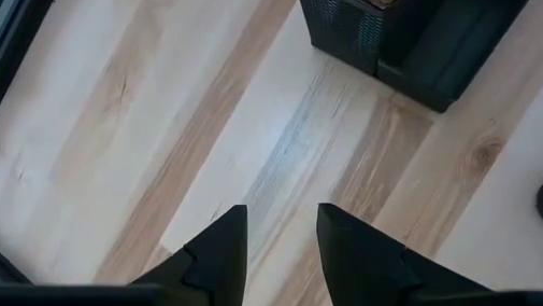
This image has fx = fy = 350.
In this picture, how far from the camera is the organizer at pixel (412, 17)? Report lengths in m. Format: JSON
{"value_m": 0.230}
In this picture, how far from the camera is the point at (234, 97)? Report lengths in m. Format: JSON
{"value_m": 0.276}
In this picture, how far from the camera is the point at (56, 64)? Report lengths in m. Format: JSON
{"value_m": 0.321}
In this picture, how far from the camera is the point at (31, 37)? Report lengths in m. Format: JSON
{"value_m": 0.329}
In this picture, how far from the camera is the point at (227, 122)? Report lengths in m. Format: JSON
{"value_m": 0.276}
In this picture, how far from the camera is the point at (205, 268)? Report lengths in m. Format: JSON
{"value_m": 0.064}
